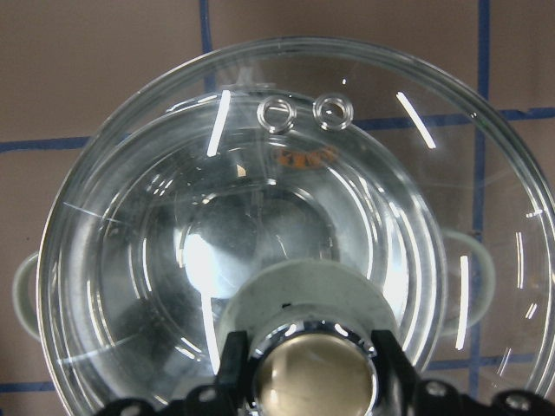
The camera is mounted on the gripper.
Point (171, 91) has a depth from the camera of 209 millimetres.
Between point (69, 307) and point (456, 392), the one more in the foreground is point (456, 392).
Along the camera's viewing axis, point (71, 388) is 202 millimetres out.
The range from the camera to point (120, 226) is 221 millimetres.
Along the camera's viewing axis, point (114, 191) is 214 millimetres out.
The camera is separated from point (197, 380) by 233 millimetres.
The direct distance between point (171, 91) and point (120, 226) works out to 78 millimetres.
